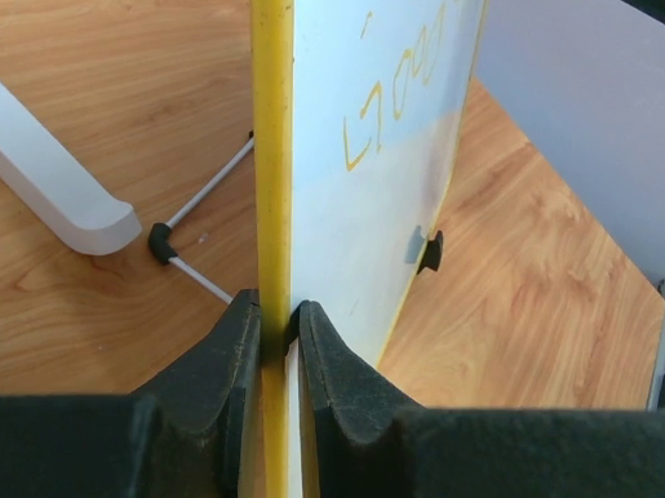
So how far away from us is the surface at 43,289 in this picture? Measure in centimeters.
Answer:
about 25.6 centimeters
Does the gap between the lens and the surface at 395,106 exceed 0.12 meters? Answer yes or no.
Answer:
yes
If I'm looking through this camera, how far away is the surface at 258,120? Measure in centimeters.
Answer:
about 10.1 centimeters
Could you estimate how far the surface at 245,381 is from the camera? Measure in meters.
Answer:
about 0.089 meters
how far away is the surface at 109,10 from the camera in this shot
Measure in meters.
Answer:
about 0.379 meters
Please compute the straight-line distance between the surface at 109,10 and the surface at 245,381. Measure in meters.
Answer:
about 0.376 meters
